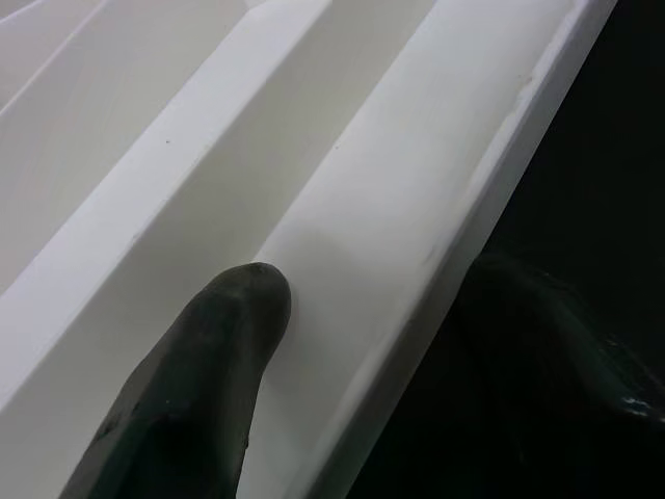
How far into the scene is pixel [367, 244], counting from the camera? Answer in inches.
That's 4.5 inches.
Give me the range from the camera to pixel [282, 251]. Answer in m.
Estimated at 0.122 metres.
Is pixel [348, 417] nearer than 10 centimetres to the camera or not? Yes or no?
Yes.
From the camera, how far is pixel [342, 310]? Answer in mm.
I'd say 103 millimetres.
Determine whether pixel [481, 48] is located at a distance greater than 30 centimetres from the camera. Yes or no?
No.
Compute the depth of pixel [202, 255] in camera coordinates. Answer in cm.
11.6 centimetres.
